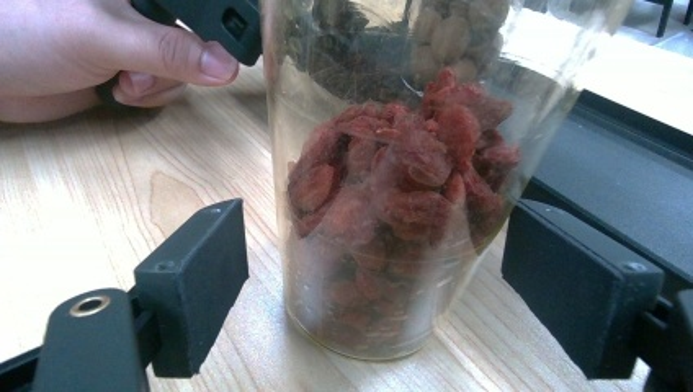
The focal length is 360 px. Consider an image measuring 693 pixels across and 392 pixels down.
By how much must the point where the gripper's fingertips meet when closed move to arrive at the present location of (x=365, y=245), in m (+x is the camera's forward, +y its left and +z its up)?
(-0.019, 0.004, -0.007)

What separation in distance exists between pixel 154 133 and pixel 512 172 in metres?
0.212

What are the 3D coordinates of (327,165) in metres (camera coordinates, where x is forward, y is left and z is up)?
(0.086, 0.004, 0.007)

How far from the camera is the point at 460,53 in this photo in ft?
0.210

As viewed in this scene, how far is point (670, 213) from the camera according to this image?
17.2cm

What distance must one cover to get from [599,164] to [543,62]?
16.6cm

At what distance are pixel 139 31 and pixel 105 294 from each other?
0.152m

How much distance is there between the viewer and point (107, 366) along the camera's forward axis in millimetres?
46

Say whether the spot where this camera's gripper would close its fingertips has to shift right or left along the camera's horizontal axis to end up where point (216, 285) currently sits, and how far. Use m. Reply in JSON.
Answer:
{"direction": "left", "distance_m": 0.037}

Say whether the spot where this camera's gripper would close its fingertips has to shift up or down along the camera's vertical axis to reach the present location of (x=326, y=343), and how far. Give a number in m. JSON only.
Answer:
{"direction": "down", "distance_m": 0.048}

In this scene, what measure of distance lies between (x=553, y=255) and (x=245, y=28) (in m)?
0.145

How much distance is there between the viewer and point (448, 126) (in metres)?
0.073

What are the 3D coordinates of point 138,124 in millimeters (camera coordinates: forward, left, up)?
(225, 132, 45)

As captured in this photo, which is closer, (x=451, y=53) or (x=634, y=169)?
(x=451, y=53)

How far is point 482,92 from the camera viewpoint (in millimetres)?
68

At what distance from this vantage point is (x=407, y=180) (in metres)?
0.080

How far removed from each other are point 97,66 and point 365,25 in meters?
0.175

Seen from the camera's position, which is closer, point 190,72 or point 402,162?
point 402,162

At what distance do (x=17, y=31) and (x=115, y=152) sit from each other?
0.221 ft

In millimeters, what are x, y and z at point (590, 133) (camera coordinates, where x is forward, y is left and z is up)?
(219, -151, 39)

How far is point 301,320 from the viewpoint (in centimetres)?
13.2

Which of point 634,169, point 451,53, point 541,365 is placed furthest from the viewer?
point 634,169

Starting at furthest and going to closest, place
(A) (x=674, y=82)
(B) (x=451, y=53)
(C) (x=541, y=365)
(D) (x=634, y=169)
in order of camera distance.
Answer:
(A) (x=674, y=82), (D) (x=634, y=169), (C) (x=541, y=365), (B) (x=451, y=53)

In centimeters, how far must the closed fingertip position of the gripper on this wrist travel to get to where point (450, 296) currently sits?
3.6

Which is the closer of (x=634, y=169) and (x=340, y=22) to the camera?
(x=340, y=22)

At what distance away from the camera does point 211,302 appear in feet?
0.248

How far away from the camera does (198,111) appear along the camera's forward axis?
0.240 metres
